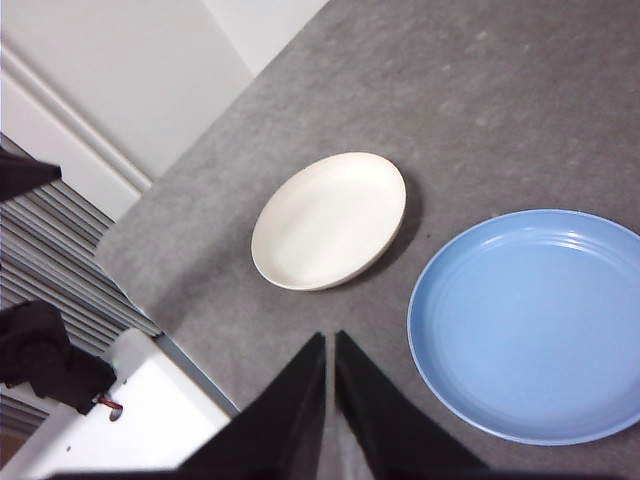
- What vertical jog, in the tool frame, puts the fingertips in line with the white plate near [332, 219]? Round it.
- Go 4 inches down.
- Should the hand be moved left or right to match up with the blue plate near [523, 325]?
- Right!
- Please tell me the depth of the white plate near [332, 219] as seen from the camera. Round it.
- The depth is 22 inches.
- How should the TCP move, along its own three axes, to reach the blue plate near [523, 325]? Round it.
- You'd move 6 inches right, 5 inches down and 8 inches forward.
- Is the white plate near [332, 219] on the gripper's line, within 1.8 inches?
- No
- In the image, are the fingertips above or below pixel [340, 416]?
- In the image, the fingertips are above pixel [340, 416].
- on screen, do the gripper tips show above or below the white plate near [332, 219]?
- The gripper tips appear below the white plate near [332, 219] in the photo.
